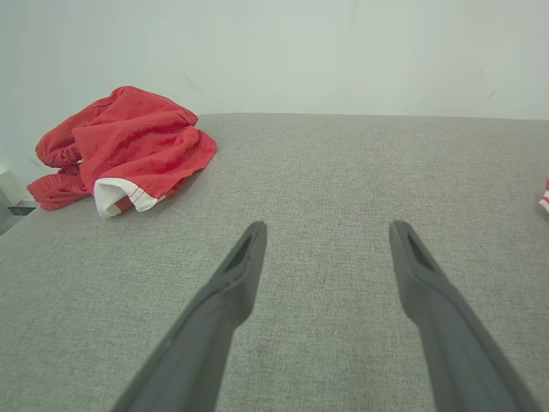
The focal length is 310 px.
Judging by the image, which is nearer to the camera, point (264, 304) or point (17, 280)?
point (264, 304)

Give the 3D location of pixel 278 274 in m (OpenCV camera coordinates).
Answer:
(0.003, 0.048, 0.213)

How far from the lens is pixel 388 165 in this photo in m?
0.30

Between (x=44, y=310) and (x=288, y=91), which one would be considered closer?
(x=44, y=310)

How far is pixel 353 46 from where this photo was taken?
0.54 m

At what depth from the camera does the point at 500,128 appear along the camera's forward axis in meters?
0.35

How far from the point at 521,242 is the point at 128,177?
32.1 cm

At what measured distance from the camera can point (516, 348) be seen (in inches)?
5.78

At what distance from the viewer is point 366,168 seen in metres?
0.30

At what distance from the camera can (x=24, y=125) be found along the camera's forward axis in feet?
2.53

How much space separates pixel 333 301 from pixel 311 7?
20.57 inches

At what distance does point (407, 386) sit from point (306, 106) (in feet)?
1.81

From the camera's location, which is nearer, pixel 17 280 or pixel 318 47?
pixel 17 280

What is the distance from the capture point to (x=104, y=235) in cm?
27.8

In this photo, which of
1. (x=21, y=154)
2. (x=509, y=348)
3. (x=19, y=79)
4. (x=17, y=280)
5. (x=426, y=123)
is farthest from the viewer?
(x=21, y=154)

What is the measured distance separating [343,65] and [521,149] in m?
0.36

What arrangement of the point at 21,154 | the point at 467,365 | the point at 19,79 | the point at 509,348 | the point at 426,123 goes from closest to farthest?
the point at 467,365
the point at 509,348
the point at 426,123
the point at 19,79
the point at 21,154

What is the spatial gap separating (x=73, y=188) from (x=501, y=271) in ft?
1.24

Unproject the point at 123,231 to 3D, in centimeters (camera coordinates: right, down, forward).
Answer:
(-12.7, 2.2, 27.7)

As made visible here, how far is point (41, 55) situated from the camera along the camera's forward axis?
2.205ft

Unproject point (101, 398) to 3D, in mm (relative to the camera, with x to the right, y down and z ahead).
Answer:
(-96, 107, 175)

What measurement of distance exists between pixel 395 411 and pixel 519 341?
8.5 cm

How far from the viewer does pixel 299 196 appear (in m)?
0.27
